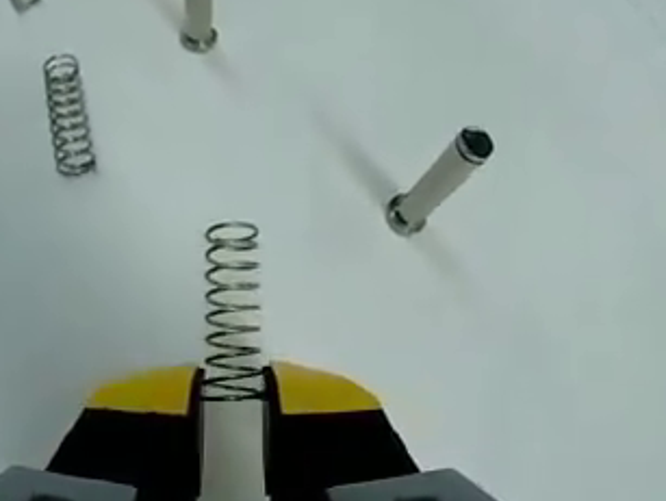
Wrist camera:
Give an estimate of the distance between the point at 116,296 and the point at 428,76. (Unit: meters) 0.169 m
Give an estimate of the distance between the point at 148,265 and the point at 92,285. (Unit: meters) 0.021 m
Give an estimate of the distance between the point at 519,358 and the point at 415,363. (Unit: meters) 0.048 m
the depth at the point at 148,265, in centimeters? 15.0 cm
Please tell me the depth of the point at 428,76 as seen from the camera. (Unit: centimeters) 20.9 cm
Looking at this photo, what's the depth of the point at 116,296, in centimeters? 14.4 cm
